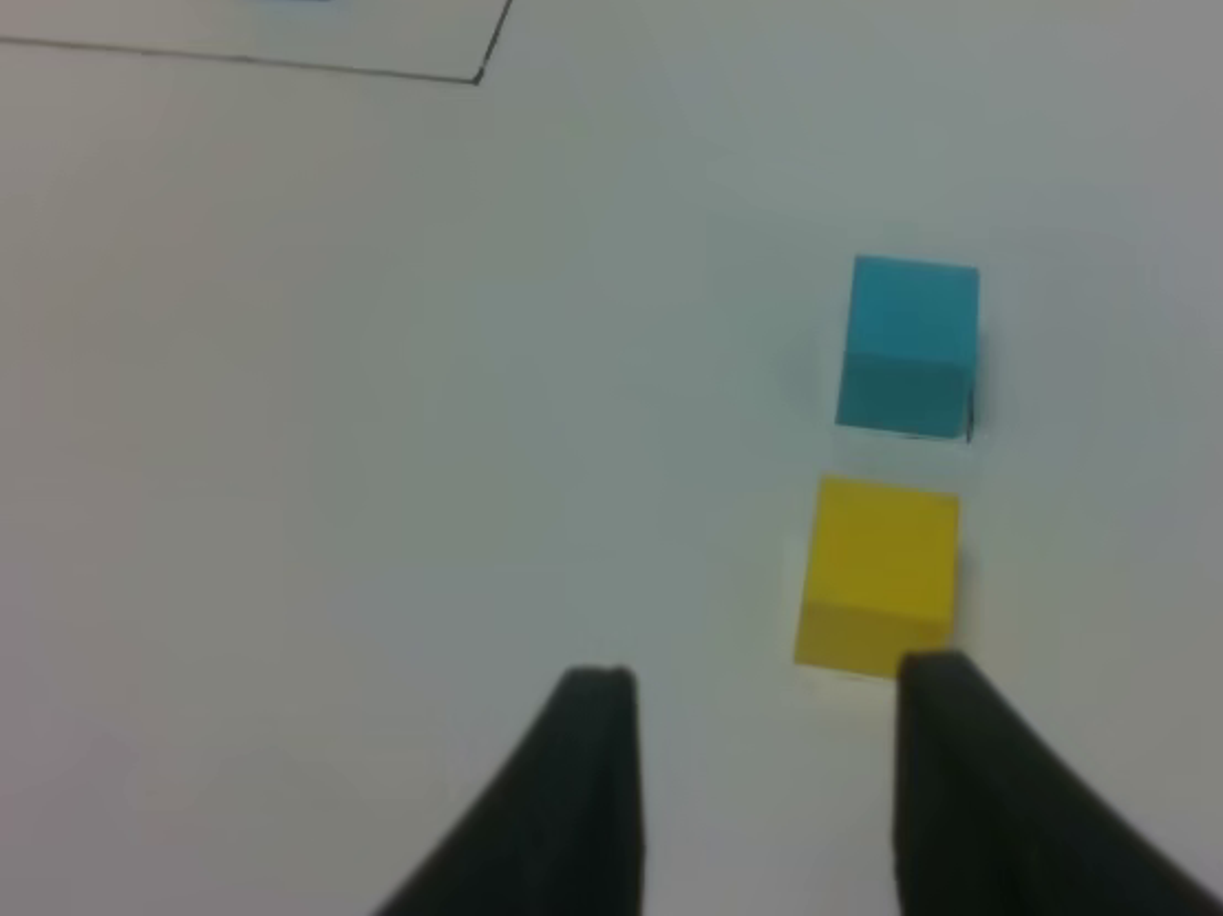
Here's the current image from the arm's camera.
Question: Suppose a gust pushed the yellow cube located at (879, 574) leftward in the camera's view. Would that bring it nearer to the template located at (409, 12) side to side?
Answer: yes

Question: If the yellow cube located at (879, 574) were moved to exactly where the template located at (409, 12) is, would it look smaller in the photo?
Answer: yes

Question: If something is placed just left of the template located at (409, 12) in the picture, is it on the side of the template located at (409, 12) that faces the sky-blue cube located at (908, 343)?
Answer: no

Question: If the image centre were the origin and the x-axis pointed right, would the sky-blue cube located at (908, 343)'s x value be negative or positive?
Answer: positive

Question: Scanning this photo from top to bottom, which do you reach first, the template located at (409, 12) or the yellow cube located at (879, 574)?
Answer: the template

